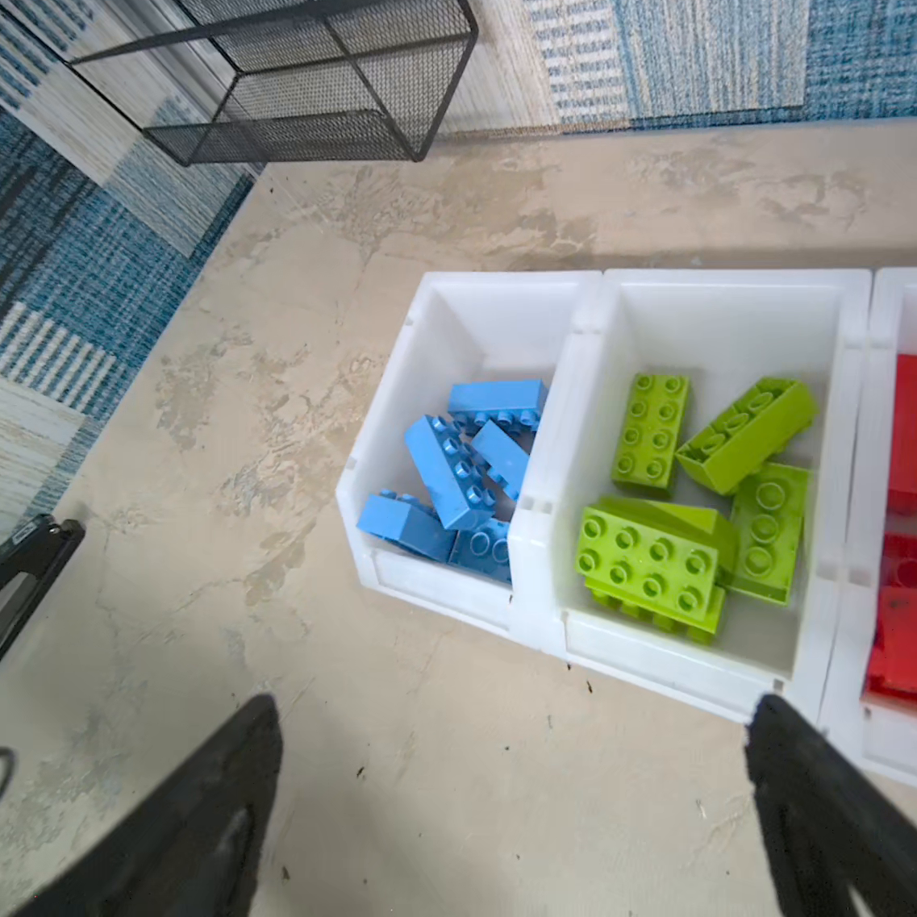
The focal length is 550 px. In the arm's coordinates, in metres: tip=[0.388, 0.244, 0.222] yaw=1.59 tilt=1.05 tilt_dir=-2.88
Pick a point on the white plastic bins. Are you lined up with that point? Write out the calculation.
White plastic bins: pixel (839, 452)
Where the gripper would land, going straight down: (677, 755)
Offset right in the image ~ 0.087 m
Offset up in the image ~ 0.091 m
Image right, in the arm's axes = (cos(yaw), sin(yaw)) = (cos(1.59), sin(1.59)) = (-0.019, 1.000)
Image up, in the arm's axes = (-sin(yaw), cos(yaw)) = (-1.000, -0.019)
Move = offset right * image right + offset up * image up = 0.087 * (-0.019, 1.000) + 0.091 * (-1.000, -0.019) = (-0.093, 0.085) m
New position = tip + move = (0.388, 0.244) + (-0.093, 0.085) = (0.295, 0.329) m
Length of the move = sqrt((-0.093)**2 + 0.085**2) = 0.126 m
Lined up (within 0.02 m)? 0.126 >= 0.02, so no
